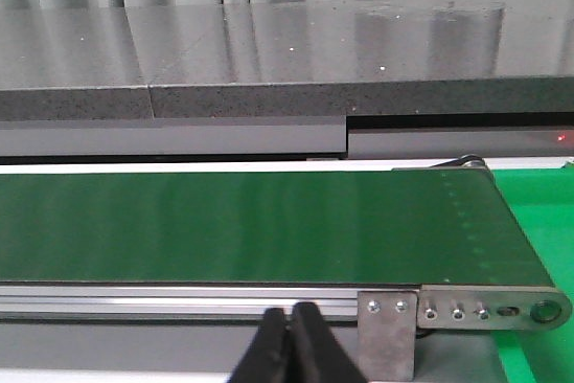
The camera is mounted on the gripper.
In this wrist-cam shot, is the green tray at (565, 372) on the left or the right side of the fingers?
right
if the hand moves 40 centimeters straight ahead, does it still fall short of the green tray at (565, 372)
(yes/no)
no
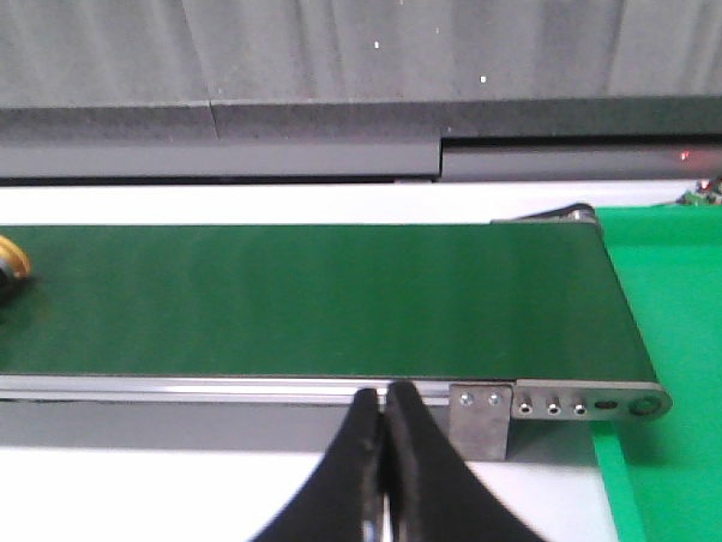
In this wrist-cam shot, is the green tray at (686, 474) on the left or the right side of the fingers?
right
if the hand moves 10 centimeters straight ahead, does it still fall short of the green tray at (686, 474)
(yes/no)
yes
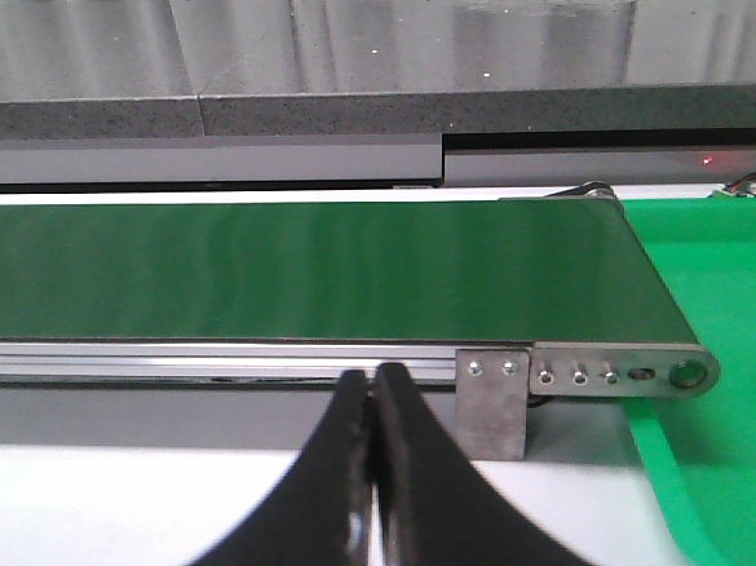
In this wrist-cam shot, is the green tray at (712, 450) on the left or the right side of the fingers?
right
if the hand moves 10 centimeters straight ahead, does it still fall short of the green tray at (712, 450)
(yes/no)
yes
